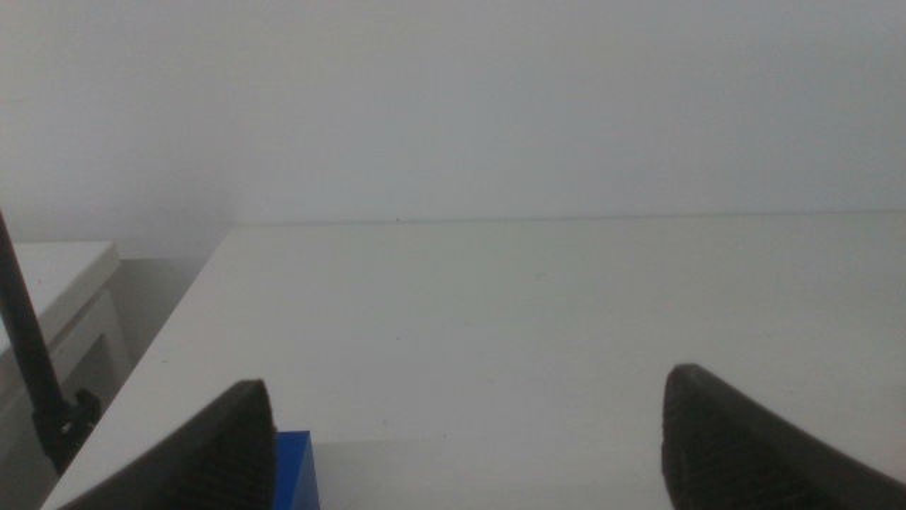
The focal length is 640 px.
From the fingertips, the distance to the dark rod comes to 0.416m.
